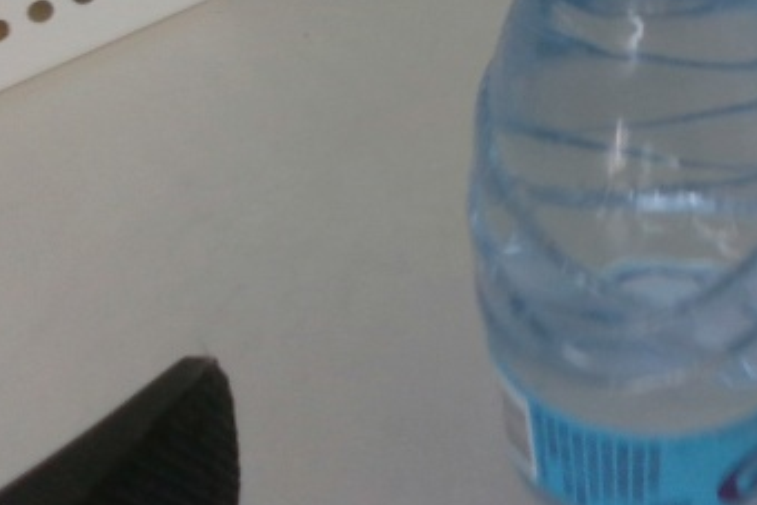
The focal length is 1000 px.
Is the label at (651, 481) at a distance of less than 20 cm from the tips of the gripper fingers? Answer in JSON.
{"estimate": true}
